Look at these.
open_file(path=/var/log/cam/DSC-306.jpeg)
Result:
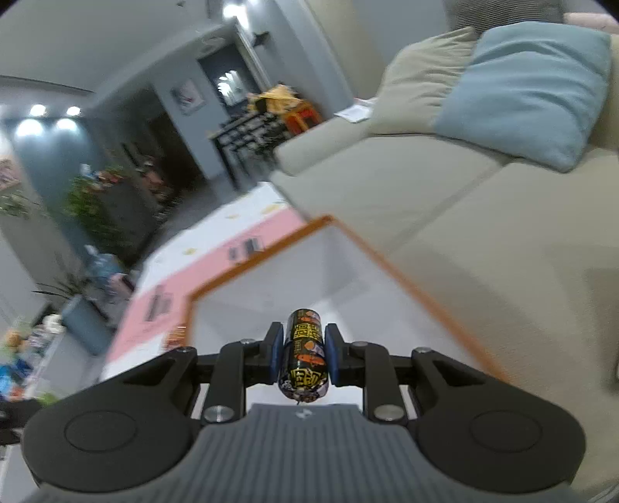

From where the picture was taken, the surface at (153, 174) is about sixteen feet away.
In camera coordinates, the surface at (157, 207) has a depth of fourteen feet.
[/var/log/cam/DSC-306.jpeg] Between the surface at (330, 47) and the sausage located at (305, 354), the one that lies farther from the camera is the surface at (330, 47).
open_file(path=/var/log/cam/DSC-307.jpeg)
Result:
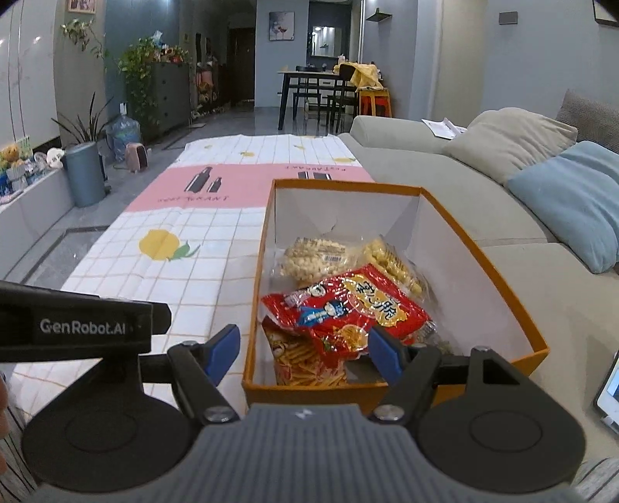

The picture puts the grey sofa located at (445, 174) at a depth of three feet.
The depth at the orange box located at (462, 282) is one foot.
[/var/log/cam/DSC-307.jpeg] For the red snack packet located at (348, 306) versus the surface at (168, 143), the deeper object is the surface at (168, 143).
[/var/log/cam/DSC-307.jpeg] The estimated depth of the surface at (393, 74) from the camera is eight feet.
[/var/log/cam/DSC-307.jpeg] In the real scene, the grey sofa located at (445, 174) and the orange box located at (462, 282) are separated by two feet, point to point.
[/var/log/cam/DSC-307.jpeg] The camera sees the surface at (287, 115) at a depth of thirteen feet.
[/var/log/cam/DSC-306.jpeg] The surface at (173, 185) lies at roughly seventeen feet from the camera.
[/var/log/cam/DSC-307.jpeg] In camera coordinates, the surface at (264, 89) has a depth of fifteen feet.
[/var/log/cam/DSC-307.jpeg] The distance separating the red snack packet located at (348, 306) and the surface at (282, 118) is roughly twelve feet.
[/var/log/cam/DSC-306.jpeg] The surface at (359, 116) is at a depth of four feet.
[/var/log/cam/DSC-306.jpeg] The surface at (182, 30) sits ten feet from the camera.
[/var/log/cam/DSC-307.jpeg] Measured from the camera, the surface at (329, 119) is twelve feet away.
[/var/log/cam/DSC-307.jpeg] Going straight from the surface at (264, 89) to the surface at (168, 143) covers eight feet.
